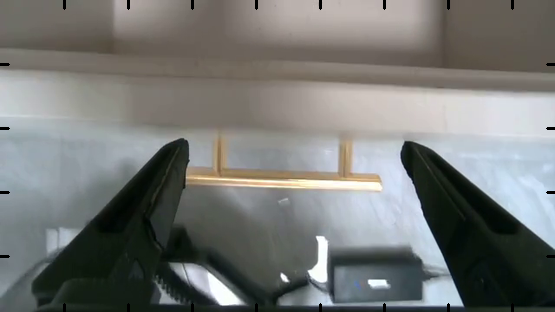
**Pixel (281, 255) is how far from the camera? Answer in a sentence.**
From the lens, pixel (281, 255) is about 72.0 cm away.

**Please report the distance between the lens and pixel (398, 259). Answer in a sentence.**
From where the picture was taken, pixel (398, 259) is about 65.2 cm away.

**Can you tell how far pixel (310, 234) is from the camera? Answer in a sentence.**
The estimated depth of pixel (310, 234) from the camera is 71.7 cm.

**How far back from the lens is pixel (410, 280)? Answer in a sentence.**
Looking through the camera, pixel (410, 280) is about 63.8 cm away.

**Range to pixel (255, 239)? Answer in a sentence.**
In this image, the depth of pixel (255, 239) is roughly 71.4 cm.

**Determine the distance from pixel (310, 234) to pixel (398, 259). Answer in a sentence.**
A string stretched from pixel (310, 234) to pixel (398, 259) would measure 21.2 cm.

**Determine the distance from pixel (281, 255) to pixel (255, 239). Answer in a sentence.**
The straight-line distance between pixel (281, 255) and pixel (255, 239) is 7.8 cm.

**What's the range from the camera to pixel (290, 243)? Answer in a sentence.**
Seen from the camera, pixel (290, 243) lies at a depth of 71.9 cm.

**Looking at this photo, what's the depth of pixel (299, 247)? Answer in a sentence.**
Pixel (299, 247) sits 71.9 cm from the camera.

